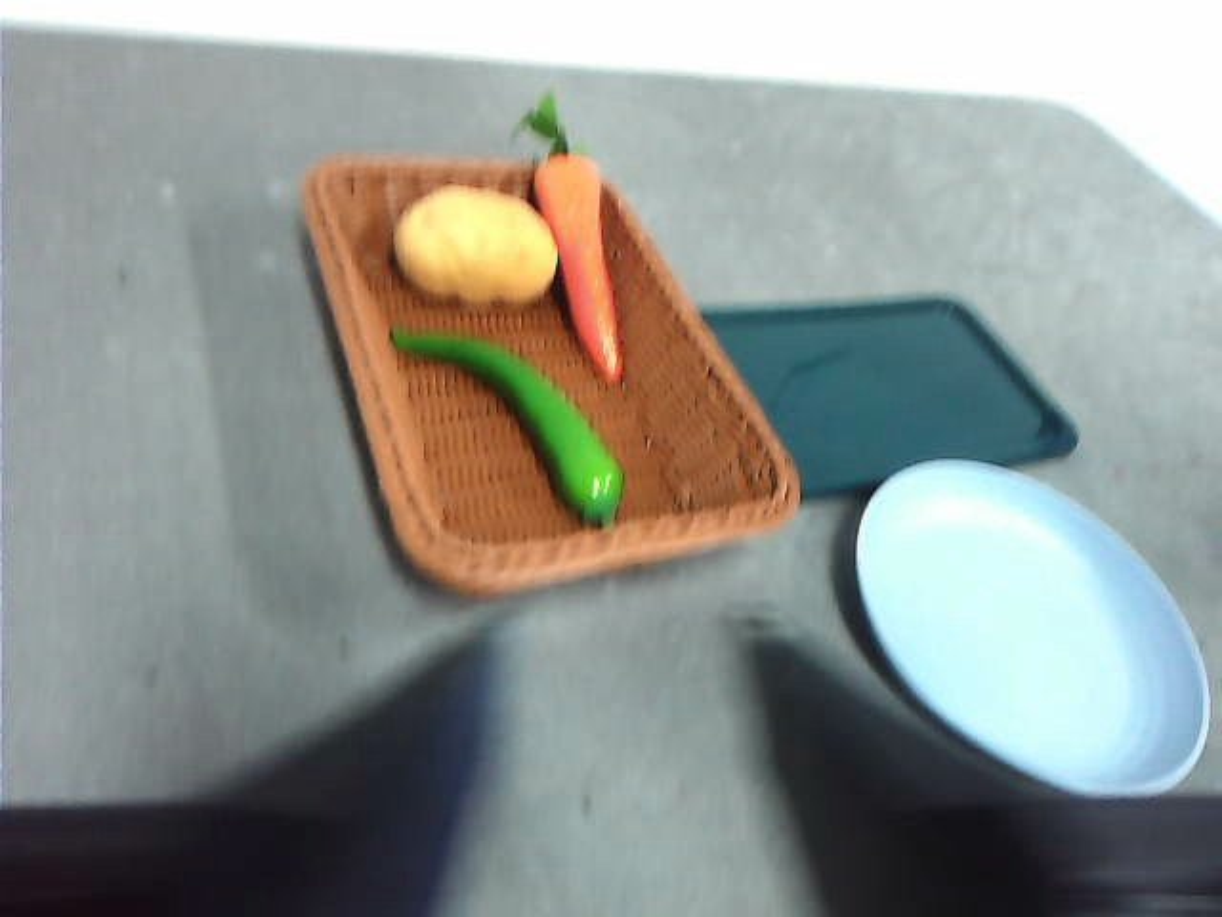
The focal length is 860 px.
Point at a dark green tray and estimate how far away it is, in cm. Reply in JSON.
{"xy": [898, 383], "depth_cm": 60.1}
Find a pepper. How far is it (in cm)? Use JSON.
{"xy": [526, 411], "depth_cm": 44.6}
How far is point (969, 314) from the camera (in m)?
0.680
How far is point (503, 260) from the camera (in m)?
0.485
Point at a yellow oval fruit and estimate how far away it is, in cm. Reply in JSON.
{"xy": [474, 245], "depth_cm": 47.8}
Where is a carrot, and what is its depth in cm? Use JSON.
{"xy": [579, 258], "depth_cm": 50.9}
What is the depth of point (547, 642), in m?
0.400
